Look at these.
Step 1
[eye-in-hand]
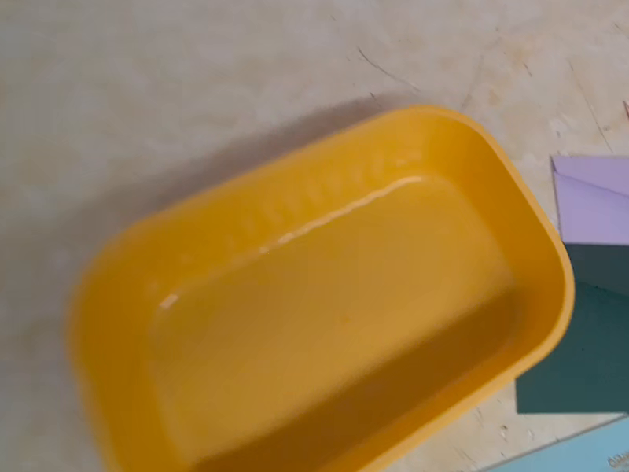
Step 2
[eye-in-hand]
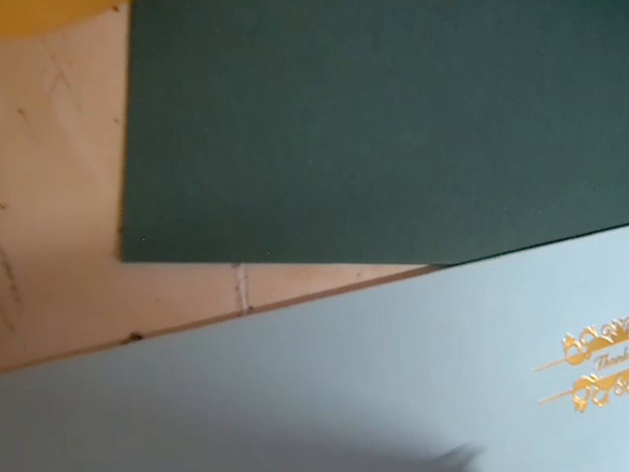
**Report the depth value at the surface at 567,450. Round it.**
10 centimetres

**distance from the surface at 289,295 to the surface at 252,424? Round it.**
2 centimetres

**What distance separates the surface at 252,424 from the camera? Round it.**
9 centimetres

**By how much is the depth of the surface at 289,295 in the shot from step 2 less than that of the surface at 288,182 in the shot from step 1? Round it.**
24 centimetres

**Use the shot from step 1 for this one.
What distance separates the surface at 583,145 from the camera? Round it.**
37 centimetres

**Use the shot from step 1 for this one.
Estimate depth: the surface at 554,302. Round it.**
28 centimetres

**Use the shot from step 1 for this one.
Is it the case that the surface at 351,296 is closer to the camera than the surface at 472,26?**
yes

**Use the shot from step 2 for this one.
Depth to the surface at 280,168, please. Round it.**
9 centimetres

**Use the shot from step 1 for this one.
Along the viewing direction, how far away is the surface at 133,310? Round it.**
35 centimetres

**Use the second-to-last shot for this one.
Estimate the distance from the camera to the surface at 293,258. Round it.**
36 centimetres

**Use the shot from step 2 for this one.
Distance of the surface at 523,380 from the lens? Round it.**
10 centimetres

